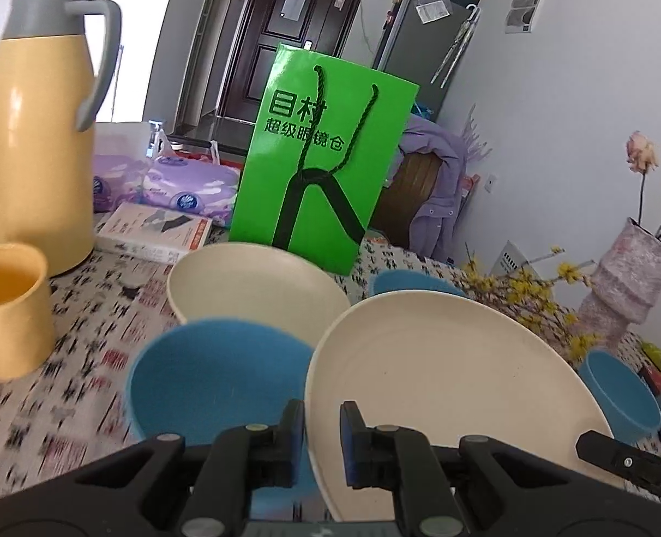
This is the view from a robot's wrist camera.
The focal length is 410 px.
[request] How far away from the viewer does the spot at [434, 16] sit? Answer in centimeters. Roughly is fine.
[reply] Roughly 246 cm from the viewpoint.
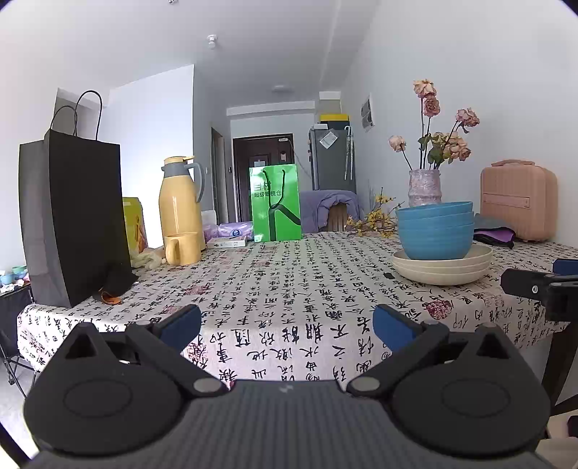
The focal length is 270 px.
[request] How far away from the viewer does the spot at [477, 108] sit? Answer in centimeters. Roughly is fine.
[reply] Roughly 86 cm from the viewpoint.
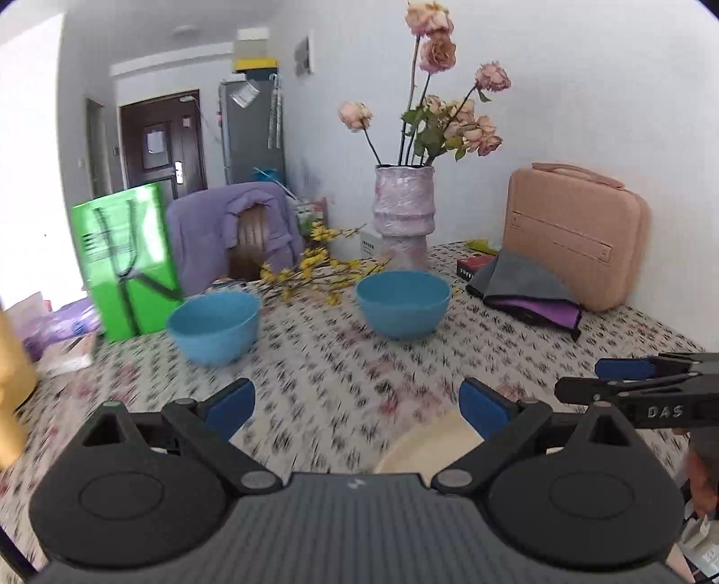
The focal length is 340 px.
[request] How far away from the viewer does the spot at [201, 320] sit? Answer in centimeters. Roughly is fine.
[reply] Roughly 50 cm from the viewpoint.
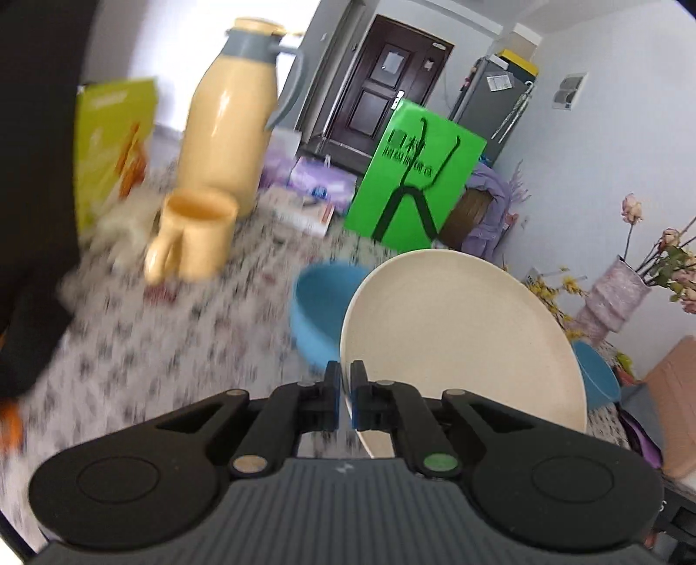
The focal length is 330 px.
[request] How far away from the viewer does the spot at [432, 276] sit? Answer in centimeters. Roughly is fine.
[reply] Roughly 23 cm from the viewpoint.
